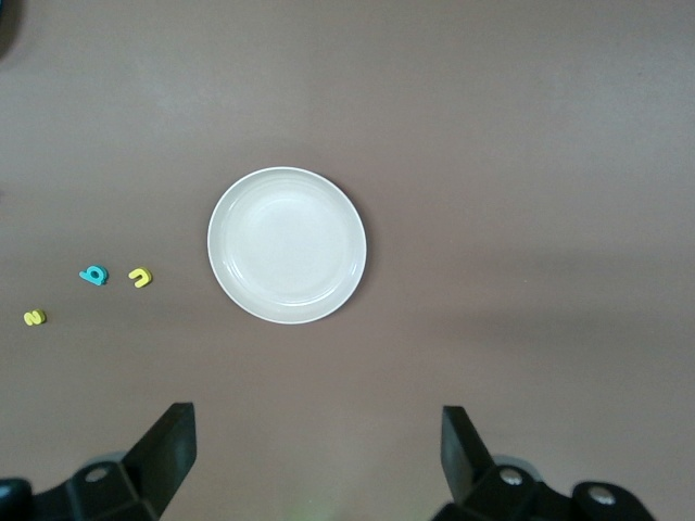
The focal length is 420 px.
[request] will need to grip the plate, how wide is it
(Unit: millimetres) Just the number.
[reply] 198
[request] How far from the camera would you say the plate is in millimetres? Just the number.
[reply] 537
